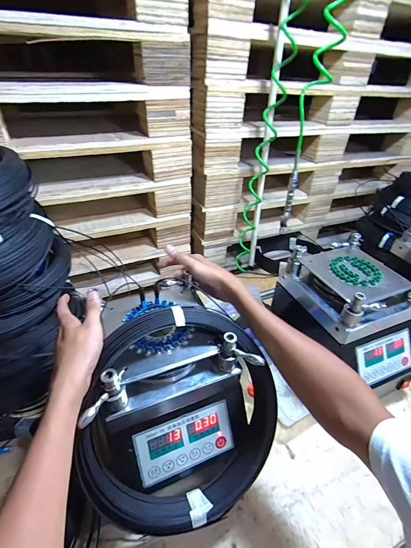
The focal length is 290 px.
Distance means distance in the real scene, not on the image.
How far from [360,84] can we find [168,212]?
0.73 metres

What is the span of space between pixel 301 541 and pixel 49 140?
0.97 metres

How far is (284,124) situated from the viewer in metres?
1.06

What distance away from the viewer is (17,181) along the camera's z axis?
20.75 inches

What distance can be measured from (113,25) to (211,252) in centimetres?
68.3

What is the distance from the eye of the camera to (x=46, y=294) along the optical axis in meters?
0.58

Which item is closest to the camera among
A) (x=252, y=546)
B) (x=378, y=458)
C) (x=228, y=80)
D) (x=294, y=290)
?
(x=378, y=458)

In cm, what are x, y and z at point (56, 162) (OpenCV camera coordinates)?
(-48.2, -36.1, 92.5)

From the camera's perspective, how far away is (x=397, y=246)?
809mm

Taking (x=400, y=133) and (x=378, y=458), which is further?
(x=400, y=133)

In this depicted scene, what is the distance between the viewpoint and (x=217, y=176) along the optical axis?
91.8 centimetres

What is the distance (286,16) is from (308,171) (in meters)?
0.48

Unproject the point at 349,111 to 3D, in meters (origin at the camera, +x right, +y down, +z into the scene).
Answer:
(0.488, -0.552, 0.973)

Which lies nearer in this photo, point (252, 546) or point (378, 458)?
point (378, 458)

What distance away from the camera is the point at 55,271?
0.61 m

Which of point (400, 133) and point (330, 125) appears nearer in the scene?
point (330, 125)

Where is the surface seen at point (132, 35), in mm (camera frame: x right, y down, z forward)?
(-164, -536, 645)

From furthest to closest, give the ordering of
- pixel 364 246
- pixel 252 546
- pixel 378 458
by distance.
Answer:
pixel 364 246, pixel 252 546, pixel 378 458

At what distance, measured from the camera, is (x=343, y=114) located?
97.7 cm

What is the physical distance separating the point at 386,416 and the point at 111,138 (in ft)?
2.71

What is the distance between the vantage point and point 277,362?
43.6 cm

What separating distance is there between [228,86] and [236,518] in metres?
0.98

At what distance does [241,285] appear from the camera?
47.6 centimetres
